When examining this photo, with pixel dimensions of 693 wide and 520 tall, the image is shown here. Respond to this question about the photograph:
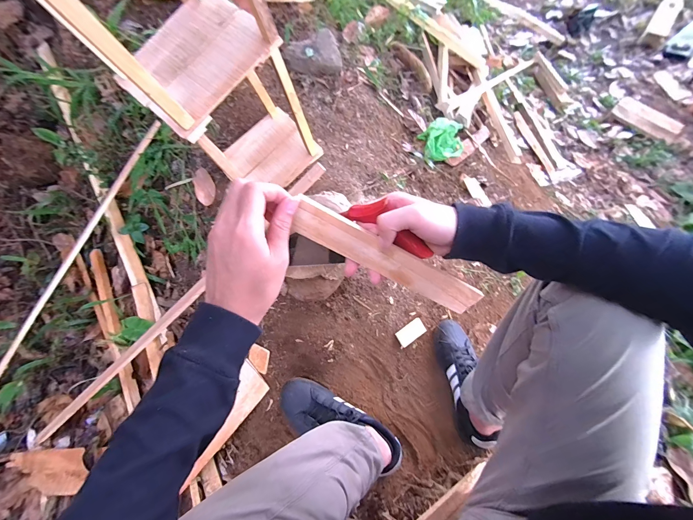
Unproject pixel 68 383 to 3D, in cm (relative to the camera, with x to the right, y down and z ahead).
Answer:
(-84.8, 37.6, 89.8)

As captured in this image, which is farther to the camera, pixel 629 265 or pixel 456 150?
pixel 456 150

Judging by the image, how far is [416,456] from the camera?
25.20 inches

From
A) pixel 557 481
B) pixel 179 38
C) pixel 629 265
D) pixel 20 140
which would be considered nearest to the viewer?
pixel 629 265

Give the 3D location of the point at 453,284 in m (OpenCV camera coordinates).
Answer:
(0.125, 0.029, 0.342)

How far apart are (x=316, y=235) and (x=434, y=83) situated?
3.875 ft

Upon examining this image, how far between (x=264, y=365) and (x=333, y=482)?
37.2cm

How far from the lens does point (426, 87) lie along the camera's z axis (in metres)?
1.13

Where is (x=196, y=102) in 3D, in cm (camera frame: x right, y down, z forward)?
(-25.8, -27.1, 50.6)

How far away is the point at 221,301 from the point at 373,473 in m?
0.42

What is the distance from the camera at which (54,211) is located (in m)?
1.03

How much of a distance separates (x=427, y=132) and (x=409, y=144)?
72 millimetres

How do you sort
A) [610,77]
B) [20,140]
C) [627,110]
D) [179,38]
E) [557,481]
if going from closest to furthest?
[557,481], [179,38], [20,140], [627,110], [610,77]

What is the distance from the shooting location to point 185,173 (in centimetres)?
86.2

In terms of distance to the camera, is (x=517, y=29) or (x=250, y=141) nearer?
(x=250, y=141)

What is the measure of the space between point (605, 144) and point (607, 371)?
1583mm

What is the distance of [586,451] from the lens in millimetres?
336

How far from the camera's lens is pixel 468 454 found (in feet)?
2.13

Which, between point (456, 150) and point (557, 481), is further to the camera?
point (456, 150)

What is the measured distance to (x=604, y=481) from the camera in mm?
334

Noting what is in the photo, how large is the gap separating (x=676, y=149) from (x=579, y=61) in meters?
0.72

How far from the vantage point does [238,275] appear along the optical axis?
0.25 meters

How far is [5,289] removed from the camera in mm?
1047
